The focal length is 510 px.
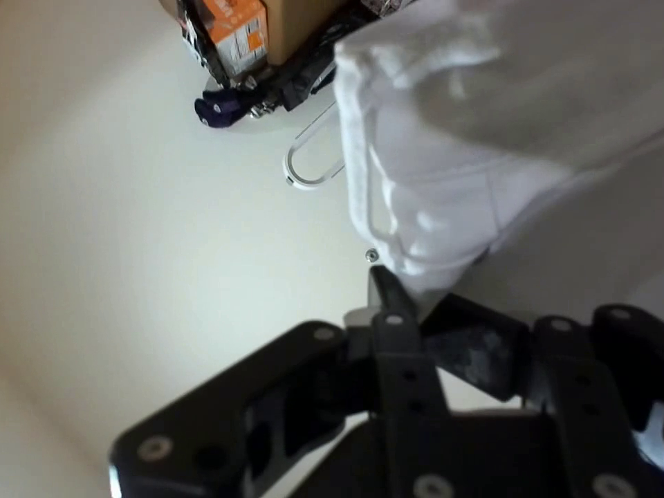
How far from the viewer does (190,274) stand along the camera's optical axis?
2269 mm

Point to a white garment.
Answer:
(453,151)

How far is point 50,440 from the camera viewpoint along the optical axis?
218.9 cm

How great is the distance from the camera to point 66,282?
87.71 inches

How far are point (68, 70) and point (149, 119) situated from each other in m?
0.430

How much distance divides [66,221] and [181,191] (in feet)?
1.753

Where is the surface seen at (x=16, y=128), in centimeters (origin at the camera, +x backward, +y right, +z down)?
(-225.0, -143.5, -54.6)

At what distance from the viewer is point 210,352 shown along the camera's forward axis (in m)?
2.253

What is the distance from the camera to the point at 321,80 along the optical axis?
89.20 inches

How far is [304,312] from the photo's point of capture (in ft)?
7.552

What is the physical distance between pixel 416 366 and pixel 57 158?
99.79 inches

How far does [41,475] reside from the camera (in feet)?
6.957

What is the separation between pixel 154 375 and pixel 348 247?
3.430 ft

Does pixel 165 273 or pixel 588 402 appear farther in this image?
pixel 165 273

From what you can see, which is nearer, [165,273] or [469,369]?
[469,369]

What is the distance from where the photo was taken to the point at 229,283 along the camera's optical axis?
228.1 centimetres

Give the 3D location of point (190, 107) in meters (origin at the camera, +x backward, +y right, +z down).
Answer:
(-2.311, -0.652, -0.652)

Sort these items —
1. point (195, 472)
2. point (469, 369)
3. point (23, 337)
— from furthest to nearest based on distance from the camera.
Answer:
point (23, 337) > point (469, 369) > point (195, 472)
